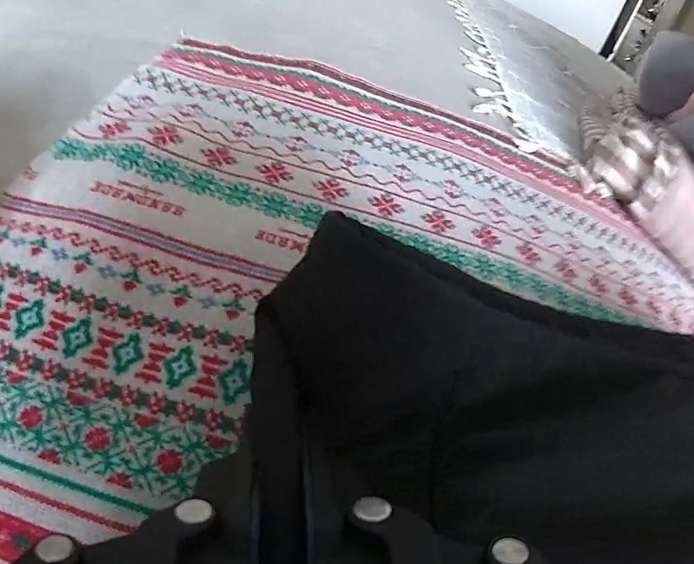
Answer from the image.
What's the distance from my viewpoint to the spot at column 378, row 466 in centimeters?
13.2 cm

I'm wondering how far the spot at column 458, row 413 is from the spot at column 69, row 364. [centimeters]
12.5 cm

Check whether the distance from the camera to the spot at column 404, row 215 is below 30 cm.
Yes

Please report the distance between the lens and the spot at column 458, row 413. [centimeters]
14.3 cm

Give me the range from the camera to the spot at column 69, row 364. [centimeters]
11.3 cm

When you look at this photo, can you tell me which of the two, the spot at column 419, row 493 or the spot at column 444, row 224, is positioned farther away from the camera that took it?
The spot at column 444, row 224

